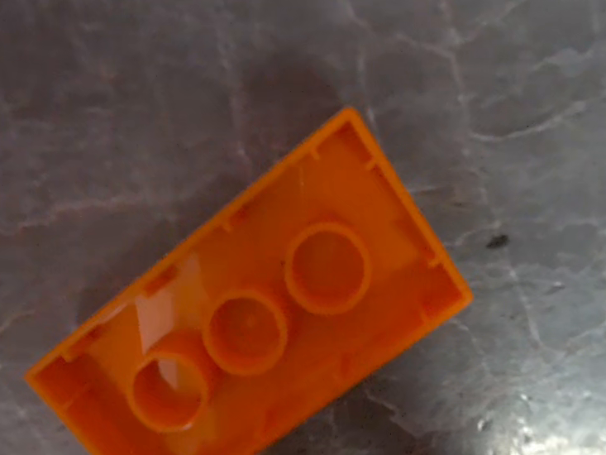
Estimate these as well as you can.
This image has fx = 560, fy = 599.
The picture puts the surface at (x=243, y=325) at a depth of 89 mm.
A straight line from the surface at (x=355, y=411) to the surface at (x=243, y=325) would be 28 mm long.
The estimated distance from the surface at (x=511, y=213) to the surface at (x=312, y=230) is 35 mm.
Looking through the camera, the surface at (x=355, y=411) is about 100 mm away.
The surface at (x=564, y=78) appears at a camera distance of 89 mm.
Seen from the camera, the surface at (x=511, y=213) lies at a depth of 92 mm.
